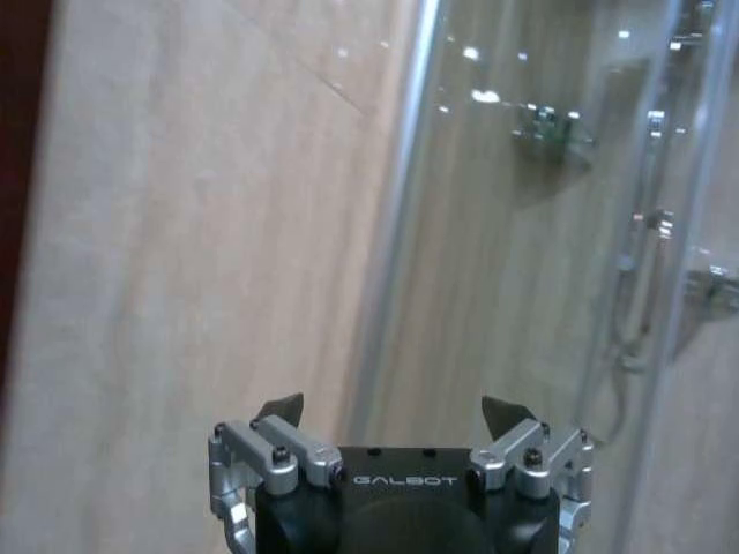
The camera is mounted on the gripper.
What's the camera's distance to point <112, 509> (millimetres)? 444
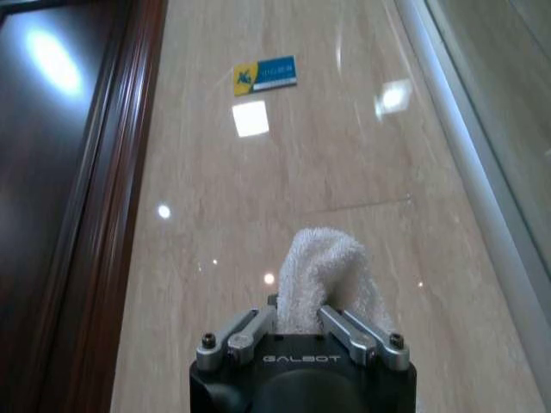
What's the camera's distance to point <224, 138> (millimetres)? 494
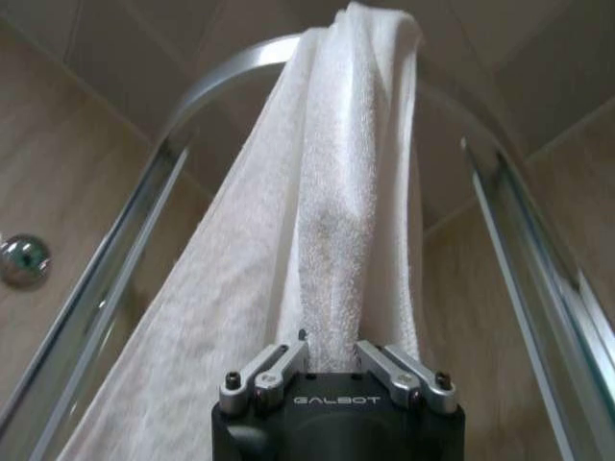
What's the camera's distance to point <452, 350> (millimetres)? 844
